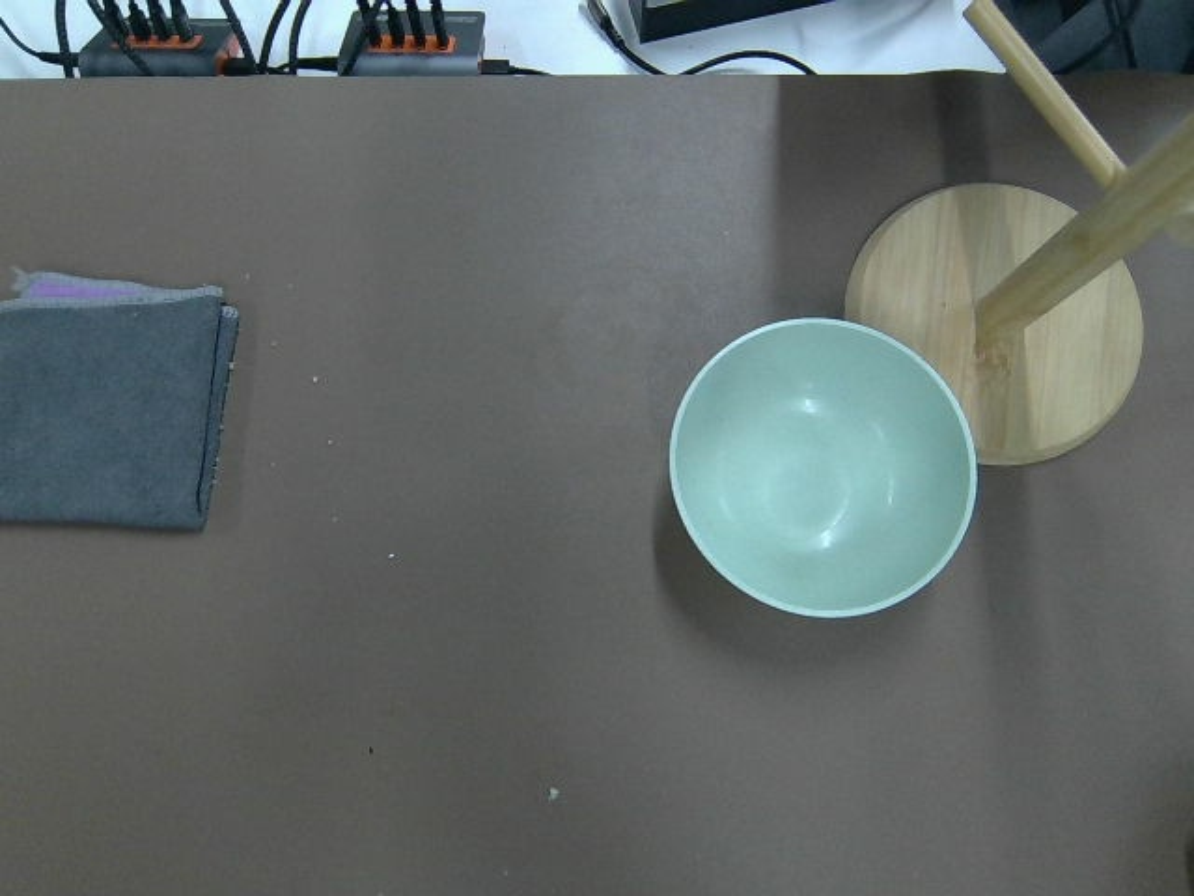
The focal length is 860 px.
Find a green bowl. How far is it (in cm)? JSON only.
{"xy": [823, 448], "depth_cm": 42.6}
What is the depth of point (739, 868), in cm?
39.7
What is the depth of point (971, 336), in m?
0.44
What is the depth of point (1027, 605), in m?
0.42
